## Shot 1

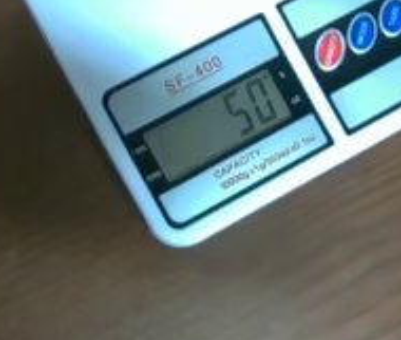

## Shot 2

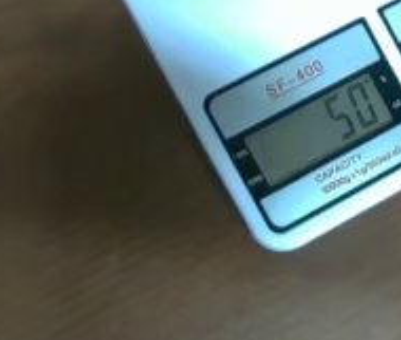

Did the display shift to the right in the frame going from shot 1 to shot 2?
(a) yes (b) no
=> a
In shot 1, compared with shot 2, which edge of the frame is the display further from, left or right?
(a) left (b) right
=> b
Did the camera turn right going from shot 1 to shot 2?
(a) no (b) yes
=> a
